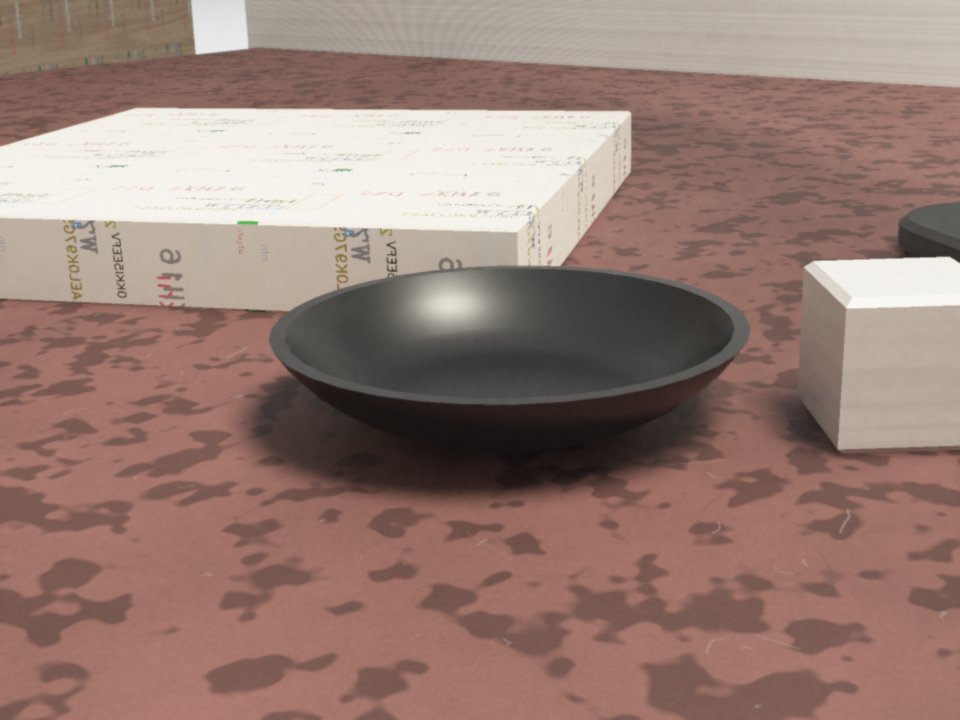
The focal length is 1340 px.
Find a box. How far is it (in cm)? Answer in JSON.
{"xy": [294, 201], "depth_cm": 35.6}
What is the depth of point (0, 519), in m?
0.224
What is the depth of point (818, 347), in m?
0.250
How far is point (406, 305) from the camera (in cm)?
29.4
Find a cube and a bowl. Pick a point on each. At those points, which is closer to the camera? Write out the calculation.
Cube: at (882, 353), depth ≈ 23.4 cm
Bowl: at (509, 353), depth ≈ 28.9 cm
Comparison: 23.4 < 28.9
Closer: cube
